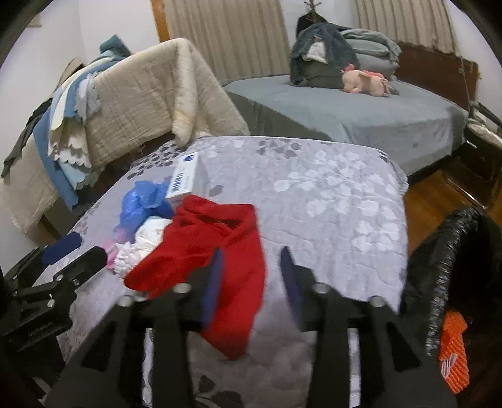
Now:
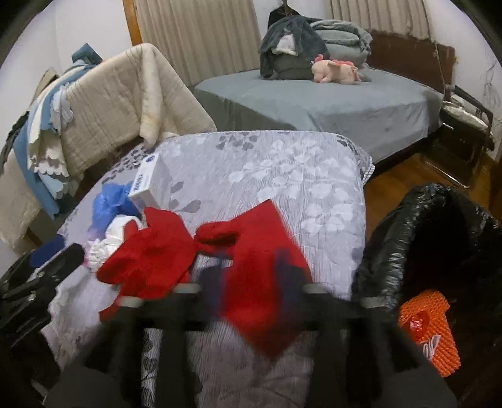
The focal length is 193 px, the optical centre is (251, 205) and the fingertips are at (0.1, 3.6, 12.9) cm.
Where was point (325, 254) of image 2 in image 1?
[376, 273]
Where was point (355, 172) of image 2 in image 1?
[397, 191]
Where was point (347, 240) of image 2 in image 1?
[395, 260]
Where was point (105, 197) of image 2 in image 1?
[138, 196]
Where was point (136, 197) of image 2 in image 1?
[176, 199]
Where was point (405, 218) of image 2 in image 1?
[448, 242]
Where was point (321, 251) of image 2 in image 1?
[372, 270]
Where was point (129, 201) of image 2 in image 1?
[166, 202]
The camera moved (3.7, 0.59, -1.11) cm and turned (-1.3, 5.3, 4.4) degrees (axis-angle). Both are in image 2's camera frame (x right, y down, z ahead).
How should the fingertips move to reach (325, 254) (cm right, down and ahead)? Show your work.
Match in image 1: (376, 273)
Lens distortion: too large to triangulate
Depth by eye ~ 16.3 cm
Right of the camera ~ 6.7 cm
Down from the camera ~ 4.4 cm
Offset = (right, down, depth) - fingertips = (6.7, 4.4, 16.3) - (0.1, 3.6, 12.9) = (6.6, 0.8, 3.4) cm
Is that point where the fingertips would close? no
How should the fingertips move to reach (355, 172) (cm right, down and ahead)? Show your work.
Match in image 1: (397, 191)
Lens distortion: too large to triangulate
Depth by eye ~ 24.1 cm
Right of the camera ~ 14.6 cm
Down from the camera ~ -4.7 cm
Offset = (right, down, depth) - fingertips = (14.6, -4.7, 24.1) - (0.1, 3.6, 12.9) = (14.5, -8.3, 11.2) cm
Is that point where the fingertips would close? no
